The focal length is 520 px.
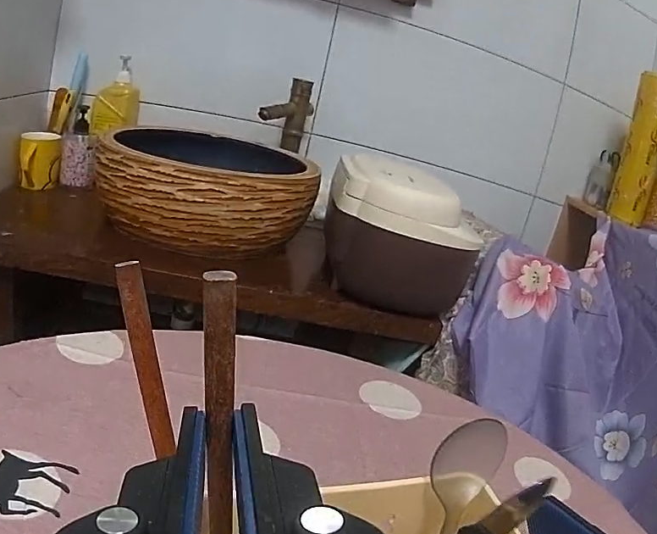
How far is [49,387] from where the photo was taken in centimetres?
39.7

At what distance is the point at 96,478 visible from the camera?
32.5 cm

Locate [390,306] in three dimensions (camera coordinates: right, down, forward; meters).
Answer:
(0.092, 0.057, 0.758)

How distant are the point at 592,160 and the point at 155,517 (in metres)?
1.418

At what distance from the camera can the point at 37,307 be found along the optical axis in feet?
2.517

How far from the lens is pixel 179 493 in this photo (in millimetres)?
82

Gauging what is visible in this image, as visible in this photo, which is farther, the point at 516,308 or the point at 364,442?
the point at 516,308

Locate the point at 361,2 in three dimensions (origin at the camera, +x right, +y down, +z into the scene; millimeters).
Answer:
(93, -568, 1023)

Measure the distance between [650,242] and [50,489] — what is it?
3.650 ft

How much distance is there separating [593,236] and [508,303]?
455mm

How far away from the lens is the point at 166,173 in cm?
68.0

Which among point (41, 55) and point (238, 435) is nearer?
point (238, 435)

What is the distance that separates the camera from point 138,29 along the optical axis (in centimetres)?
96.7

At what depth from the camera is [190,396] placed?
45.3cm

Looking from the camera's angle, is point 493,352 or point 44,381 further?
point 493,352

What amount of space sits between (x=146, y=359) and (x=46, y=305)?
2.542 ft

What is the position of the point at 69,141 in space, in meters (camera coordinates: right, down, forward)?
(-0.491, -0.251, 0.893)

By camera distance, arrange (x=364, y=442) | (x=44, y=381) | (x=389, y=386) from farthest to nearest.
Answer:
(x=389, y=386), (x=364, y=442), (x=44, y=381)

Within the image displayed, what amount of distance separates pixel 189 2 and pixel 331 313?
718 mm

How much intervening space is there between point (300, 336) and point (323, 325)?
6.2 cm

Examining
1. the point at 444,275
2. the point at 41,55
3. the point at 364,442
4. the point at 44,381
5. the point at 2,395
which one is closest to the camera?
the point at 2,395

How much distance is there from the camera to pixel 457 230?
28.52 inches

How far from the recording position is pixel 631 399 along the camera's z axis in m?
0.877
